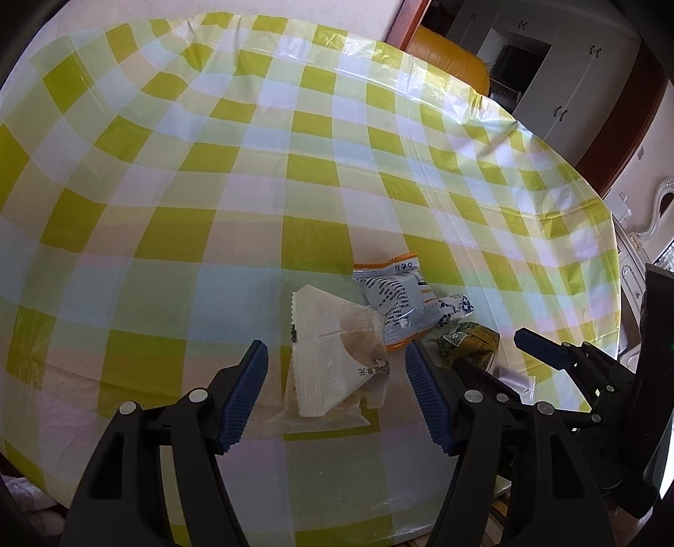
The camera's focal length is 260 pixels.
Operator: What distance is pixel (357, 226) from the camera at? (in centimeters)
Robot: Depth: 22.8 centimeters.
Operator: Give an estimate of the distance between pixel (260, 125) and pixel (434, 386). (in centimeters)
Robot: The distance is about 33.7 centimeters.
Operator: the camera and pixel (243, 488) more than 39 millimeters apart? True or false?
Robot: true
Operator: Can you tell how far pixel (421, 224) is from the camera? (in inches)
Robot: Looks like 10.4 inches.
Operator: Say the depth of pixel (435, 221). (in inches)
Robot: The camera is 10.9 inches from pixel (435, 221).
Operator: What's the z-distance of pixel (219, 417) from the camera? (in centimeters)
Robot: I'd say 6.5 centimeters.
